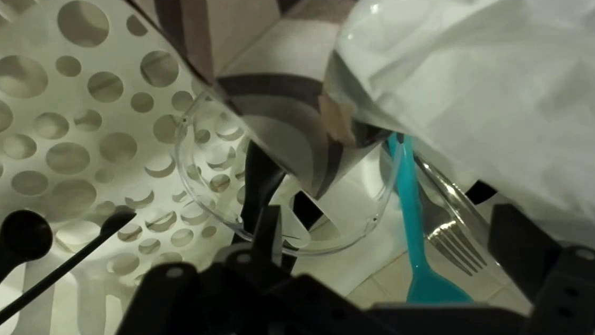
Query: How far is the metal fork at (453, 241) from me, looking through this camera? A rough figure will do. Use a full sentence.
Result: The picture puts the metal fork at (453, 241) at a depth of 11 inches.
Query: Say which is nearer to the lens: the spoon at (412, 208) or the spot at (267, 225). Use a full sentence.
Result: In the comparison between the spoon at (412, 208) and the spot at (267, 225), the closer to the camera is the spot at (267, 225).
Query: What's the distance between the metal fork at (453, 241) and the spot at (169, 44)? A rough figure will do. Use a full sentence.
Result: A straight line from the metal fork at (453, 241) to the spot at (169, 44) would be 9 inches long.
Query: Is it the spot at (399, 192) or the spot at (169, 44) that's farther from the camera? Use a full sentence.
Result: Comparing the spot at (169, 44) and the spot at (399, 192), the more distant object is the spot at (399, 192).
Query: does the spot at (62, 216) exceed 20 inches in distance from the camera
Answer yes or no.
Result: No
Query: Which is nearer to the camera, would you say: the spot at (146, 126) or the spot at (591, 132)? Use a full sentence.
Result: Between the spot at (146, 126) and the spot at (591, 132), the one closer to the camera is the spot at (591, 132).
Query: The spot at (267, 225) from the spoon at (412, 208), distance? A rough figure will do. Use a full sentence.
Result: The direct distance between the spot at (267, 225) and the spoon at (412, 208) works out to 6 inches.
Query: Check whether the distance from the camera to the spot at (390, 36) is below 10 inches. Answer yes or no.
Result: Yes
